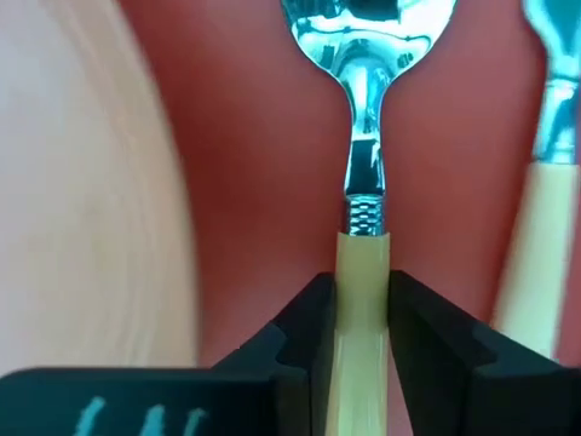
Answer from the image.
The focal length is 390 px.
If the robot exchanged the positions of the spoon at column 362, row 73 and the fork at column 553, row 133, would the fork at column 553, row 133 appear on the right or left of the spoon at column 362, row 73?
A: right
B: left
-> B
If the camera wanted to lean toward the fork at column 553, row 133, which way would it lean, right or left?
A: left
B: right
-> B
